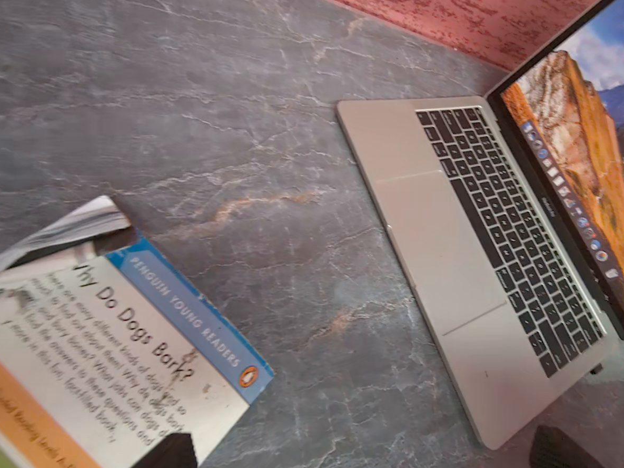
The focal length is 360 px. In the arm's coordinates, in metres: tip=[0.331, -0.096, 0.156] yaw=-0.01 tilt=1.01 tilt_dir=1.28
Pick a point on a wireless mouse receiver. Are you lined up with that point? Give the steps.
Wireless mouse receiver: at (593, 362)
Where the gripper would land if it went straight down: (266, 446)
Gap right in the picture: about 0.298 m
Gap up in the picture: about 0.065 m
Picture right, in the arm's axes = (cos(yaw), sin(yaw)) = (cos(-0.01), sin(-0.01)) = (1.000, -0.010)
Picture up, in the arm's axes = (-sin(yaw), cos(yaw)) = (0.010, 1.000)
Move = gap right * picture right + gap up * picture up = 0.298 * (1.000, -0.010) + 0.065 * (0.010, 1.000) = (0.299, 0.062) m
Goal = tip + move = (0.331, -0.096) + (0.299, 0.062) = (0.630, -0.034) m
Distance to move = sqrt(0.299^2 + 0.062^2) = 0.305 m
Lined up (within 0.02 m)? 0.305 >= 0.02, so no
